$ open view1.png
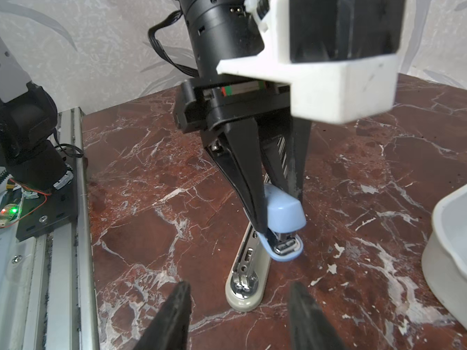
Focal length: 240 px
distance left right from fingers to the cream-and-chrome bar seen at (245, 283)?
0.010m to the right
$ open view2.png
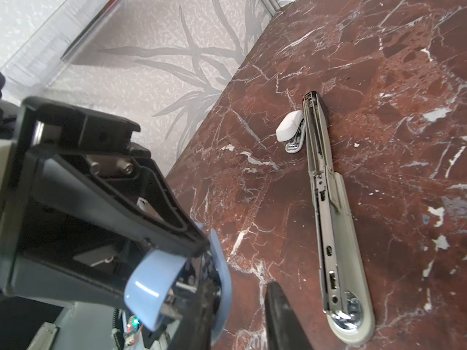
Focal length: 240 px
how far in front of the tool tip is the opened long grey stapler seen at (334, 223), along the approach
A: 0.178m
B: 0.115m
B
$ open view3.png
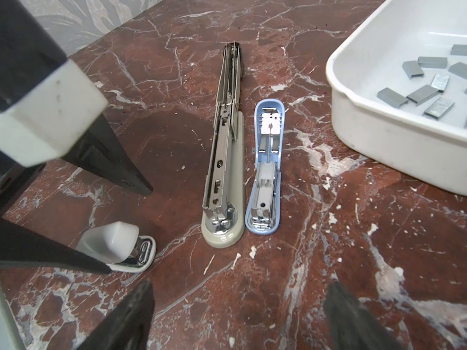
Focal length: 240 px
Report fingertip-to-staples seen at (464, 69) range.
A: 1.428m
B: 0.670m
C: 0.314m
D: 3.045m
C
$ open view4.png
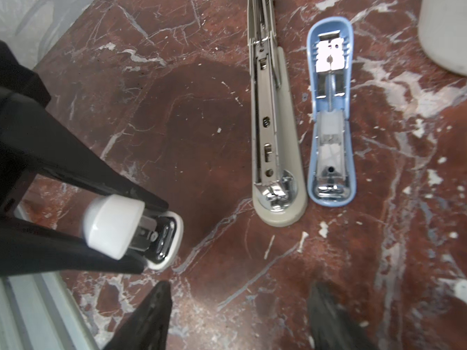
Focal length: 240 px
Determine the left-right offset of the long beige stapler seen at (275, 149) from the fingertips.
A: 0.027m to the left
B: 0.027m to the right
B
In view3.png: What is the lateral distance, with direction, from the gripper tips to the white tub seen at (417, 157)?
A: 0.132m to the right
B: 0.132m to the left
A
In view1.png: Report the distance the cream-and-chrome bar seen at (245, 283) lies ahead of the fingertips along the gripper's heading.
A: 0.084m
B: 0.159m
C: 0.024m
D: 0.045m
A
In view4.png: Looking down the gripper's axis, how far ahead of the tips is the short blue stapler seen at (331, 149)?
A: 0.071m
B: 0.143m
A
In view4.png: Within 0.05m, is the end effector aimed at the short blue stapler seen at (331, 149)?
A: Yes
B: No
B
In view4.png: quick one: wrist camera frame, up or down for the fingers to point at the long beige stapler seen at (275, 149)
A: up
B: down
A
